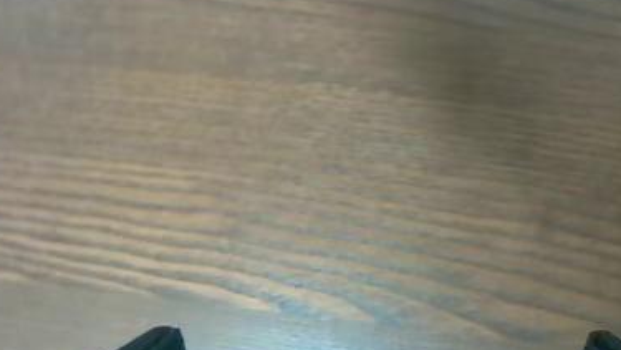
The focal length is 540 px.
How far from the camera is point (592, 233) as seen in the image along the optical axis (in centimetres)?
30.9

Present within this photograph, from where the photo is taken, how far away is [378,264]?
1.075ft

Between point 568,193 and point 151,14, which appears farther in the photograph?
point 151,14

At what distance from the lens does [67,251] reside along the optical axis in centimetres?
36.3

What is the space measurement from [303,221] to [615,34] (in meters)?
0.235

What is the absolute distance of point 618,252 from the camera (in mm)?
304

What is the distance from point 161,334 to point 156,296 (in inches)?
10.55

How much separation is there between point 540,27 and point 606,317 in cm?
18.7

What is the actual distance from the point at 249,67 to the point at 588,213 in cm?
23.6

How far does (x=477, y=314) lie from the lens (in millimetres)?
313

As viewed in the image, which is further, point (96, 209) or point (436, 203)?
point (96, 209)

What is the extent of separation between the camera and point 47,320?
0.357 metres

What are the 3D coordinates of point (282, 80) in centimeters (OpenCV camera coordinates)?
(-1.7, -6.2, 35.8)

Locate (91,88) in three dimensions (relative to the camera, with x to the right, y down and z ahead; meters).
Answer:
(-0.145, -0.058, 0.379)

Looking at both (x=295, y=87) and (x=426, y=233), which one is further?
(x=295, y=87)

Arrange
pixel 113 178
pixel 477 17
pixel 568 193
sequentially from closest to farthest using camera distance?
1. pixel 568 193
2. pixel 477 17
3. pixel 113 178

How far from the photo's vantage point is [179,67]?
0.372 metres

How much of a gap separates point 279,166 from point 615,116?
0.216m

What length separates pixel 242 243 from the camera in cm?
34.4

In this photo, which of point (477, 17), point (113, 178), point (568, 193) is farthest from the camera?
point (113, 178)

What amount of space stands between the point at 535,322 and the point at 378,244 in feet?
0.343

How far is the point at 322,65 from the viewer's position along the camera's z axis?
0.355 meters

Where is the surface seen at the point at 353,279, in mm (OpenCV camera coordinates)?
(27, 64, 329)
